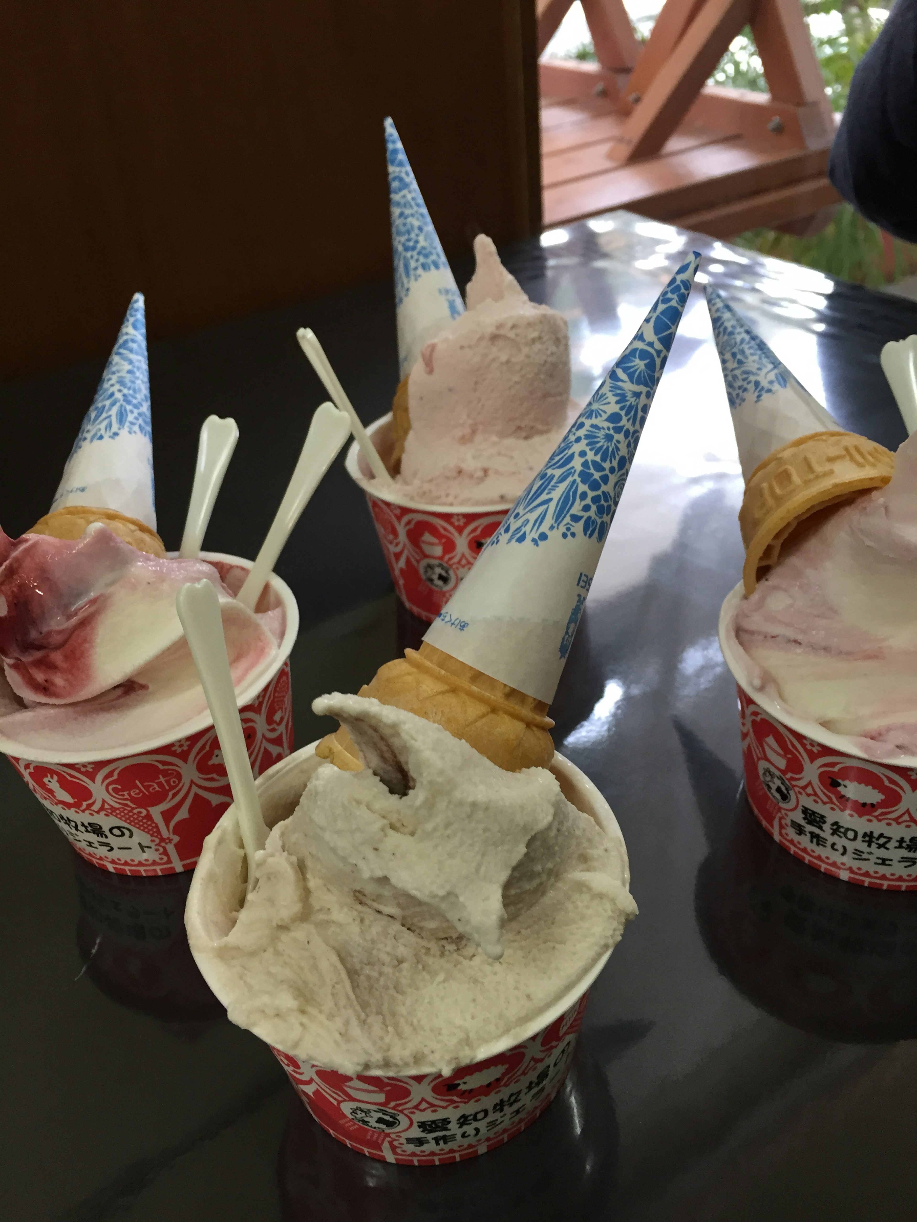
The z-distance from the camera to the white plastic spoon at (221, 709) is 28.3 cm.
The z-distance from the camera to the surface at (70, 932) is 36.2 cm.
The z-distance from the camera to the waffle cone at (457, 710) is 28.4 cm.
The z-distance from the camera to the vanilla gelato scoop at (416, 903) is 26.5 cm.
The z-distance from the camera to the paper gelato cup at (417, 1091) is 27.0 cm.
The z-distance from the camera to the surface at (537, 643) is 29.2 cm.
